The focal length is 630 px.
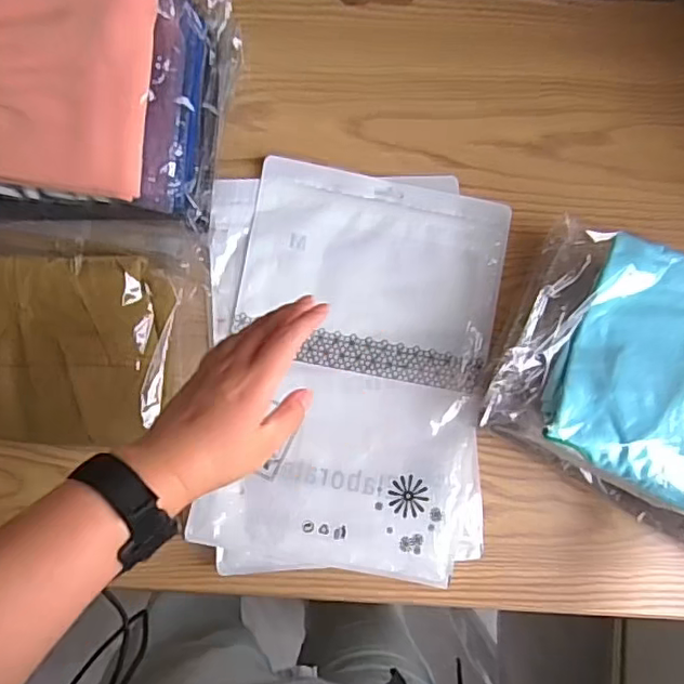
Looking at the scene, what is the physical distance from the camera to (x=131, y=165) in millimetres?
479

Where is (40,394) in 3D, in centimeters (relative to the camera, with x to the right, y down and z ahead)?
(-26.8, 4.8, 55.8)

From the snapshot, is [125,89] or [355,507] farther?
[355,507]

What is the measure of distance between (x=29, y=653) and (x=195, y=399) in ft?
0.52

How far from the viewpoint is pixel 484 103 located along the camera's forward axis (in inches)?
23.82

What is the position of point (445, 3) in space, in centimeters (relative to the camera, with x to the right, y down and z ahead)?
(10.2, -33.3, 63.5)

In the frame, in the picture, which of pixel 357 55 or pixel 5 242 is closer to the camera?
pixel 5 242

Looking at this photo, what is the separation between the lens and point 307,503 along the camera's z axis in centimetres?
55.2

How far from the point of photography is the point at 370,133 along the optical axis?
0.62m

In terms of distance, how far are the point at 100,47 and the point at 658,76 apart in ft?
1.63

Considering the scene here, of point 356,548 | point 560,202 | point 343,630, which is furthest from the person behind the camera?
point 343,630

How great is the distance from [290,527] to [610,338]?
0.31 metres

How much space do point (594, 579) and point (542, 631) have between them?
0.86 meters

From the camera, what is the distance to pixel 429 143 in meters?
0.62

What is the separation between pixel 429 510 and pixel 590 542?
0.497 feet

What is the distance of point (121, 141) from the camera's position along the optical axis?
1.566ft

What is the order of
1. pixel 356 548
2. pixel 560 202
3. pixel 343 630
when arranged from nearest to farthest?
pixel 356 548 → pixel 560 202 → pixel 343 630

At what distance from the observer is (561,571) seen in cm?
56.3

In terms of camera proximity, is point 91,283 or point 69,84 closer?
point 69,84

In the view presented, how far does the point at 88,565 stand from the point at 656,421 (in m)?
0.39

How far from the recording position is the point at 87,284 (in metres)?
0.55

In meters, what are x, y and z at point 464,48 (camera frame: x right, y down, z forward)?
(0.119, -0.283, 0.619)

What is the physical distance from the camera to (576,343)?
1.597 feet
